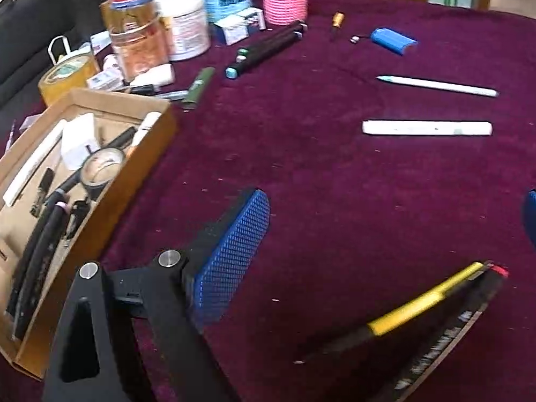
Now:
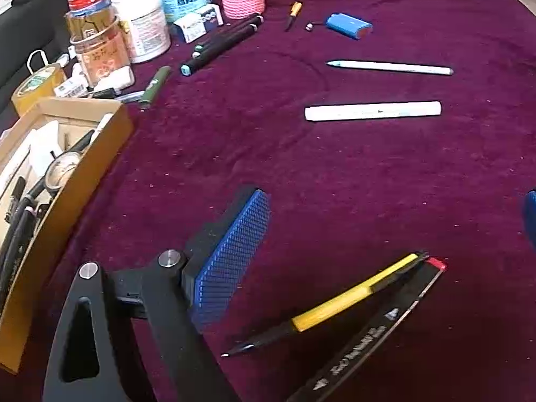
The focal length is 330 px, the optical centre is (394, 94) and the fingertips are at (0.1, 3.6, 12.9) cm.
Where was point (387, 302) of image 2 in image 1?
[458, 305]
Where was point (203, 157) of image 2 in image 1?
[260, 164]
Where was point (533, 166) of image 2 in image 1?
out of view
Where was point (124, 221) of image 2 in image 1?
[174, 225]
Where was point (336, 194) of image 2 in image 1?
[399, 206]
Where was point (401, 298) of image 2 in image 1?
[472, 302]
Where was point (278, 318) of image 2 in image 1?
[353, 323]
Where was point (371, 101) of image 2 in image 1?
[425, 118]
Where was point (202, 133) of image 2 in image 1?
[257, 139]
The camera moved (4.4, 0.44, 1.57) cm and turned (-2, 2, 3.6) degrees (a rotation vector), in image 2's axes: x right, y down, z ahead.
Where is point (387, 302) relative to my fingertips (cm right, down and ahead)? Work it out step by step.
Match in image 1: (458, 305)
Lens distortion: too large to triangulate
Depth ≈ 15.1 cm
Right of the camera ≈ -0.4 cm
Down from the camera ≈ 11.1 cm
From the fingertips = (right, down, depth) − fingertips = (-0.4, 11.1, 15.1) − (0.1, 3.6, 12.9) = (-0.5, 7.5, 2.2) cm
Between the fingers? no
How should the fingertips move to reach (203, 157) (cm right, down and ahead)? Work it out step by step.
Match in image 1: (260, 164)
Lens distortion: too large to triangulate
Depth ≈ 25.1 cm
Right of the camera ≈ -16.7 cm
Down from the camera ≈ 5.5 cm
From the fingertips = (right, down, depth) − fingertips = (-16.7, 5.5, 25.1) − (0.1, 3.6, 12.9) = (-16.8, 1.9, 12.2) cm
Between the fingers? no
